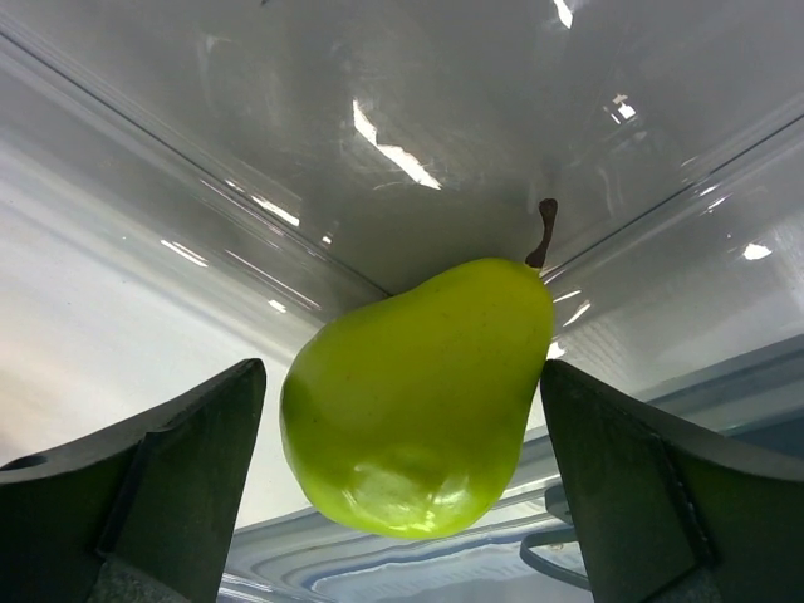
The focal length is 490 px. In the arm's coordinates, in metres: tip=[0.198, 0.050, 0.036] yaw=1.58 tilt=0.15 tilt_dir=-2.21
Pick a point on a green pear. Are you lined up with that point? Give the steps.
Green pear: pixel (408, 395)
Where the gripper would land: (401, 370)
Gap right in the image: about 0.005 m
Gap up in the image: about 0.017 m, after correcting for the viewing angle (in raw pixels, the point is below the landing spot)
Image right, in the arm's axes = (cos(yaw), sin(yaw)) = (cos(1.58), sin(1.58)) = (-0.009, 1.000)
Image up, in the arm's axes = (-sin(yaw), cos(yaw)) = (-1.000, -0.009)
Move = gap right * image right + gap up * image up = 0.005 * (-0.009, 1.000) + 0.017 * (-1.000, -0.009) = (-0.017, 0.005) m
New position = tip + move = (0.198, 0.050) + (-0.017, 0.005) = (0.181, 0.055) m
Length of the move = sqrt((-0.017)^2 + 0.005^2) = 0.018 m
Lined up (within 0.02 m)? 0.018 < 0.02, so yes
